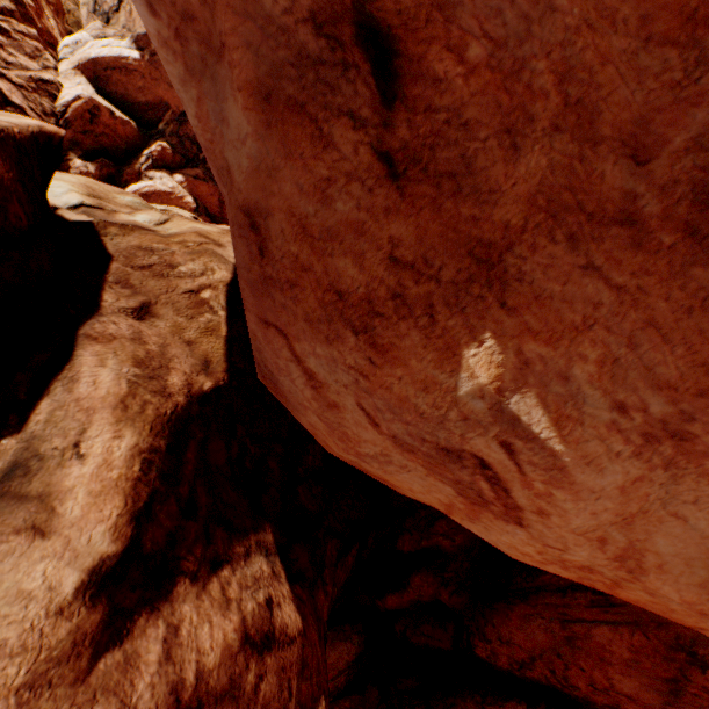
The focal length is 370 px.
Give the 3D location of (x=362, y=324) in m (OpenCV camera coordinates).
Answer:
(0.08, -0.29, 3.51)

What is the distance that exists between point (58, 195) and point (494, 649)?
13.3m

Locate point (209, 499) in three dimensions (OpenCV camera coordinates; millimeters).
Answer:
(-2296, 2292, 5897)

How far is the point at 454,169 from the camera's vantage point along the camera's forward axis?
2858 mm

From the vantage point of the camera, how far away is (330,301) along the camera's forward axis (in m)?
3.68

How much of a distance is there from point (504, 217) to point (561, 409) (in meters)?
1.57

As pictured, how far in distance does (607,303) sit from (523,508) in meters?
1.99

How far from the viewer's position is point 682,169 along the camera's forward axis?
2.61 metres

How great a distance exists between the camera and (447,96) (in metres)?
2.65

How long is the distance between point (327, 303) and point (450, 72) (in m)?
2.07

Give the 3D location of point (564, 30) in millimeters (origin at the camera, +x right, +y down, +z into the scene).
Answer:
(1398, -2157, 2453)

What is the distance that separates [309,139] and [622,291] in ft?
9.45

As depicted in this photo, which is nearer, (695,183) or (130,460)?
(695,183)

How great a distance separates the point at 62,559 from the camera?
12.8ft

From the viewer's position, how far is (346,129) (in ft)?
10.3

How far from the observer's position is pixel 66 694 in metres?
3.54

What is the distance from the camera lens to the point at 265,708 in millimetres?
5309

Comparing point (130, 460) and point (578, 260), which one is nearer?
point (578, 260)

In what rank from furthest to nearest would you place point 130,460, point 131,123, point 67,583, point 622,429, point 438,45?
point 131,123
point 130,460
point 67,583
point 622,429
point 438,45

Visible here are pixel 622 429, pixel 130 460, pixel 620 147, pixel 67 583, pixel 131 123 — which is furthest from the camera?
pixel 131 123

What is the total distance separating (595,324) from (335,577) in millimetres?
8282

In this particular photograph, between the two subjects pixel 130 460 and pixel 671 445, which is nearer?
pixel 671 445

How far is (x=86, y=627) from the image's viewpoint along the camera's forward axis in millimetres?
3832
